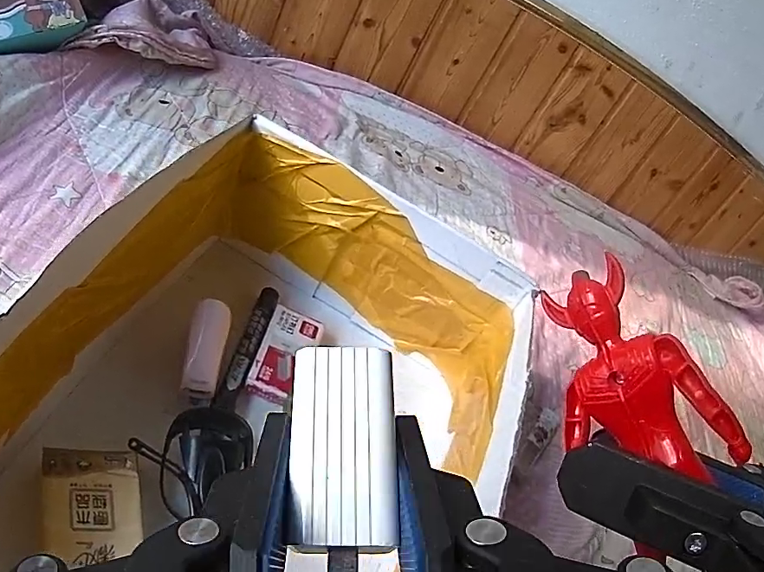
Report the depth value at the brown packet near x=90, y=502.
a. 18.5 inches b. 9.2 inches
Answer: b
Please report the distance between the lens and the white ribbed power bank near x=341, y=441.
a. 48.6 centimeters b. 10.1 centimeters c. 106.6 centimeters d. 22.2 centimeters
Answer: b
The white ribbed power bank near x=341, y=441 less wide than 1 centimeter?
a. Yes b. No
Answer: b
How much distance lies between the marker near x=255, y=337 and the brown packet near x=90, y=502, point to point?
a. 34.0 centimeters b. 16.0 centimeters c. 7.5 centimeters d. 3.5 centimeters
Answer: b
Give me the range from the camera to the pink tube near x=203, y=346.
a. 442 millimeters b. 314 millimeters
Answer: b
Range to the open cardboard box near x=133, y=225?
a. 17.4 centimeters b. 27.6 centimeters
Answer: b
